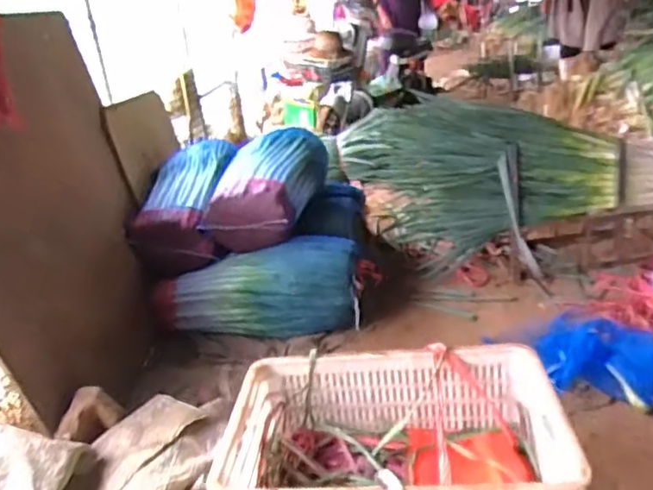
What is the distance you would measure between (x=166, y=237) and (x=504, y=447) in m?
1.065

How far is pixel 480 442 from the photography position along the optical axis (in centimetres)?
107.2

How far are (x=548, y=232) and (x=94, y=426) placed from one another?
67.73 inches

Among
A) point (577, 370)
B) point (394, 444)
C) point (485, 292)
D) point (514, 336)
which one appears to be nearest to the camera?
point (394, 444)

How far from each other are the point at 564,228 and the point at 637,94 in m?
0.905

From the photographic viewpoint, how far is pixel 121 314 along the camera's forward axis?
5.438 ft

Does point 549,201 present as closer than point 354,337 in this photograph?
No

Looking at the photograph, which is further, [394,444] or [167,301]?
[167,301]

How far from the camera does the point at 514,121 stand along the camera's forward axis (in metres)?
1.735

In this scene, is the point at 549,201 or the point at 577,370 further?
the point at 549,201

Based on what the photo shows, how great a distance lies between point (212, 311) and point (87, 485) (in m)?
0.608

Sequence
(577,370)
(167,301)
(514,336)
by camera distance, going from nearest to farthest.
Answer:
1. (577,370)
2. (514,336)
3. (167,301)

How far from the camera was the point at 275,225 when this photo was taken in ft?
5.366

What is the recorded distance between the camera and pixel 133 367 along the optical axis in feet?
5.227

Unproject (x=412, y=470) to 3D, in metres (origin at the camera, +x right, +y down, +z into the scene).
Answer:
(0.150, 0.392, 1.021)

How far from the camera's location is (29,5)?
1.516 metres

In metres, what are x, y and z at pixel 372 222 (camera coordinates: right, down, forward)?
(0.182, -0.091, 2.342)

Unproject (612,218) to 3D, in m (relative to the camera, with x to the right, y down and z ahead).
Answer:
(0.909, -0.084, 1.890)

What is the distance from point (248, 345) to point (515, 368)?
0.851m

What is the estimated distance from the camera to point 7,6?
1.410 m

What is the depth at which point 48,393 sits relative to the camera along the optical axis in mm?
1269

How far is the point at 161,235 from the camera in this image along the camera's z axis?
65.51 inches

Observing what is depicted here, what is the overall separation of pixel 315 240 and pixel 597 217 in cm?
95.2
